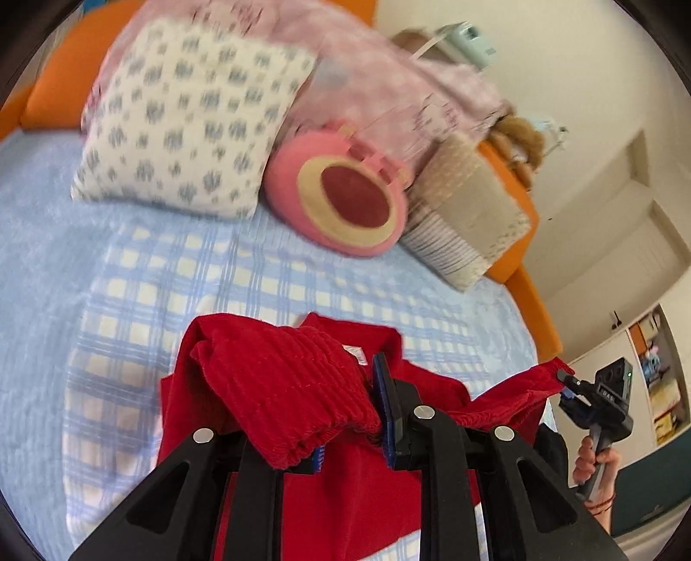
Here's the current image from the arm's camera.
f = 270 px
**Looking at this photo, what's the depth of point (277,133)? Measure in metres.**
0.475 metres

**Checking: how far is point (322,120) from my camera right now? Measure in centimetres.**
50.6 centimetres

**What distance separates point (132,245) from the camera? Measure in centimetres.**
30.5 centimetres

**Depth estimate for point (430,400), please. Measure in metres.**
0.440 metres

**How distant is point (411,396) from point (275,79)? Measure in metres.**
0.551 metres

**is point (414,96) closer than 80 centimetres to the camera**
yes

